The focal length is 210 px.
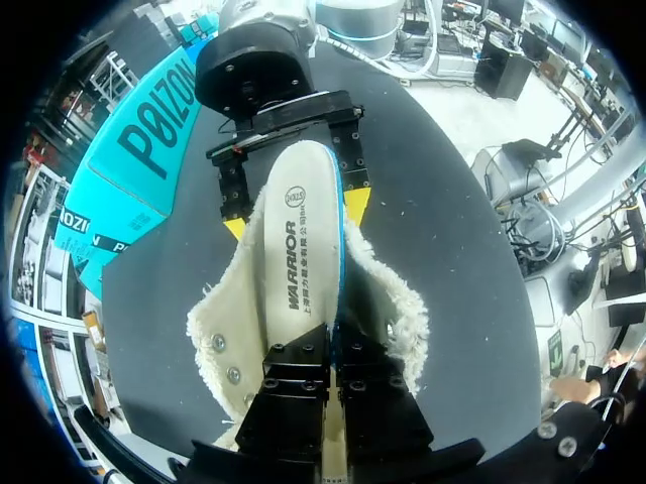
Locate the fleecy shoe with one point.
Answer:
(394, 303)

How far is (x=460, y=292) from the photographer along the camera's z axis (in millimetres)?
154

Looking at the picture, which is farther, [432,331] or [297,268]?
[432,331]

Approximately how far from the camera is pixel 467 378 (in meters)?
0.131

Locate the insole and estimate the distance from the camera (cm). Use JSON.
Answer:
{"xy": [297, 242], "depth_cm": 11.2}

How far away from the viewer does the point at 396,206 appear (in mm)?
184

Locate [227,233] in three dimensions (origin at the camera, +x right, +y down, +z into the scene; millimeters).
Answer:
(-106, -16, 203)

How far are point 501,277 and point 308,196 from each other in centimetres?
18.4

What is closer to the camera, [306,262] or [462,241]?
[306,262]

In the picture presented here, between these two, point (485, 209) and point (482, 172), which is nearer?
point (485, 209)

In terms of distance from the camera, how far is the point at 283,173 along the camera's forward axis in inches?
4.68

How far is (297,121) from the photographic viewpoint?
5.30 inches

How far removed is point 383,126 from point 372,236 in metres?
0.139

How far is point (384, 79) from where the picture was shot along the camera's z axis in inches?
9.75

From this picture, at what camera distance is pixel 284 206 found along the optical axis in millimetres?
116

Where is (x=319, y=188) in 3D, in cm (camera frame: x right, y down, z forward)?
(-0.6, -3.3, 11.2)

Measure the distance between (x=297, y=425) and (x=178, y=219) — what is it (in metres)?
0.271

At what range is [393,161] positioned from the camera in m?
0.198

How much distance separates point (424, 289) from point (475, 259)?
59 millimetres
